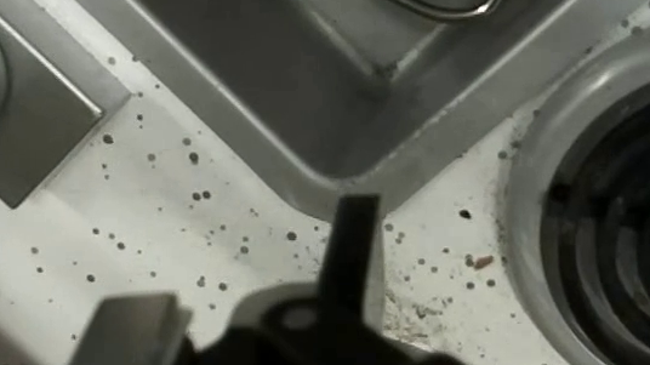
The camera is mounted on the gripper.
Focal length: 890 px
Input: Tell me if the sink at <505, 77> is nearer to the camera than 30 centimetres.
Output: Yes.
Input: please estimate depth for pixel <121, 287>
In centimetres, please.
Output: ~32 centimetres.
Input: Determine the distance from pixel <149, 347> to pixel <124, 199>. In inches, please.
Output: ~8 inches.
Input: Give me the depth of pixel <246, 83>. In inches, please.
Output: ~11 inches.
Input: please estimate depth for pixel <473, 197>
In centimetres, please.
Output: ~27 centimetres.
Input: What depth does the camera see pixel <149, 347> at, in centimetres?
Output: ~11 centimetres.
